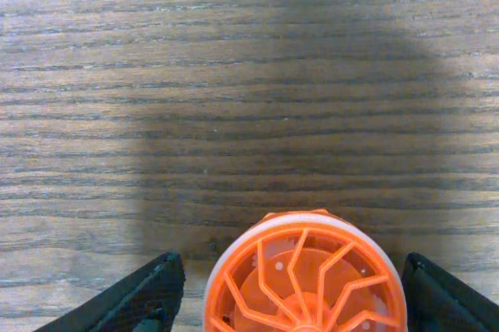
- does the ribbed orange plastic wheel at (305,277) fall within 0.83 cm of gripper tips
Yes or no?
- No
